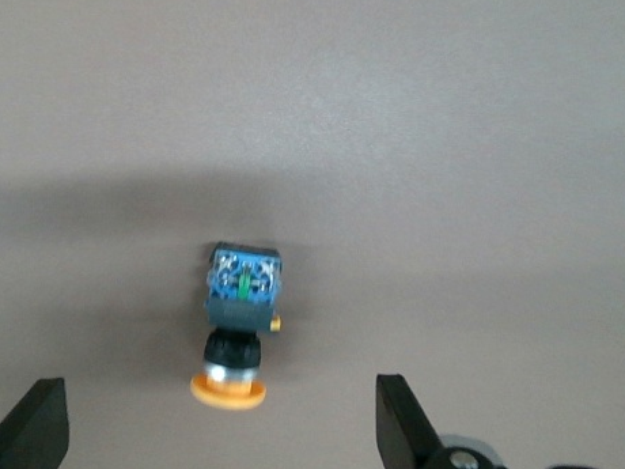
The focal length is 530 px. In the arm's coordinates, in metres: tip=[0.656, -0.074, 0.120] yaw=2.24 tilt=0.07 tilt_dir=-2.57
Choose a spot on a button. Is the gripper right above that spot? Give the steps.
Button: pixel (239, 321)
Going straight down, the gripper lands at: (230, 308)
Offset right in the picture ≈ 0.004 m
Offset up in the picture ≈ -0.007 m
Picture right, in the arm's axes = (cos(yaw), sin(yaw)) = (cos(2.24), sin(2.24)) = (-0.620, 0.784)
Picture up, in the arm's axes = (-sin(yaw), cos(yaw)) = (-0.784, -0.620)
Move = offset right × picture right + offset up × picture up = 0.004 × (-0.620, 0.784) + (-0.007) × (-0.784, -0.620) = (0.003, 0.007) m
New position = tip + move = (0.656, -0.074) + (0.003, 0.007) = (0.659, -0.067) m
Length of the move = √(0.003² + 0.007²) = 0.008 m
Lined up (within 0.02 m)? 0.008 < 0.02, so yes
